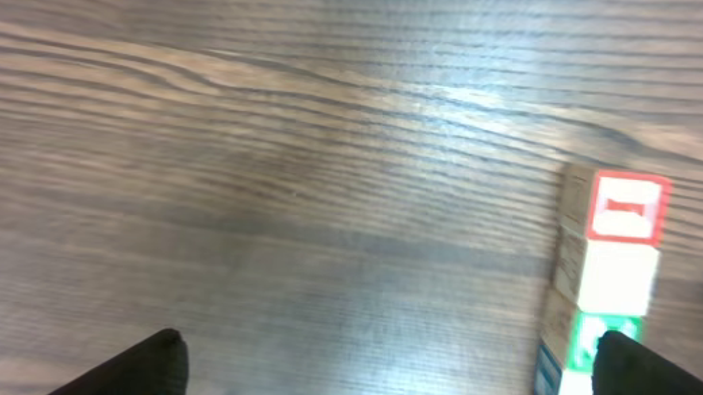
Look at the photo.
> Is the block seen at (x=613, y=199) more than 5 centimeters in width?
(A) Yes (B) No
(B) No
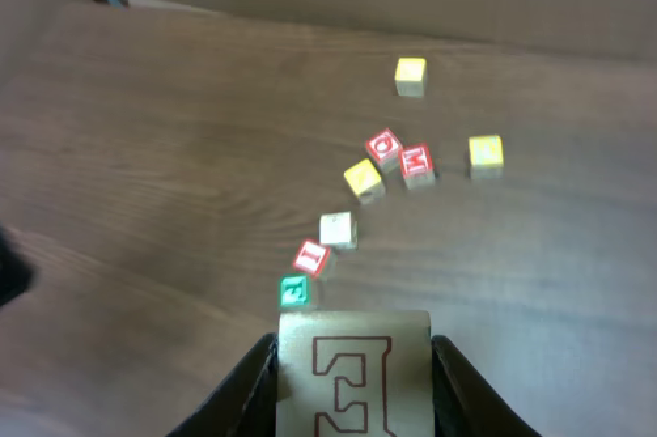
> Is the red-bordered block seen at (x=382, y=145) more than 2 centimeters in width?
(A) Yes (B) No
(A) Yes
